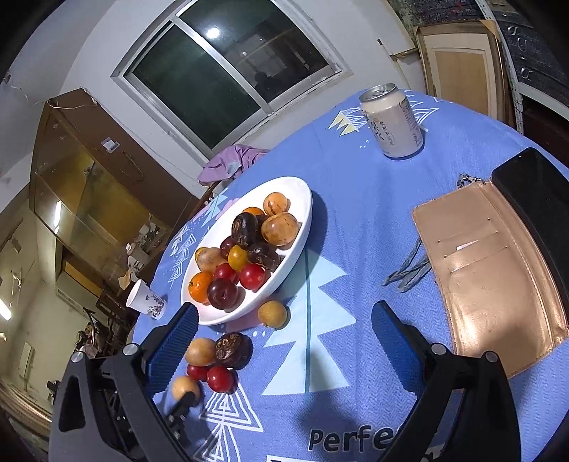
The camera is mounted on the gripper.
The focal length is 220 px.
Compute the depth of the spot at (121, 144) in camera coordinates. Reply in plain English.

Depth: 1044 millimetres.

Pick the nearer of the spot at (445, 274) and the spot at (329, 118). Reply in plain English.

I'd say the spot at (445, 274).

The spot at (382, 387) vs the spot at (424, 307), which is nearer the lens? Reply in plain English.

I'd say the spot at (382, 387).

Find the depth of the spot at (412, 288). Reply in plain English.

That's 149 millimetres.

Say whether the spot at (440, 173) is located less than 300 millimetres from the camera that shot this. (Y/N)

Y.

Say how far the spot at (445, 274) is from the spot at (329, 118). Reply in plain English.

Around 487 millimetres, point to point.

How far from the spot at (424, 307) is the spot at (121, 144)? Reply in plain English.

They're about 1663 millimetres apart.

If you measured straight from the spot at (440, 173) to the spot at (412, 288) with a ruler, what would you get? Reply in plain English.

approx 140 millimetres

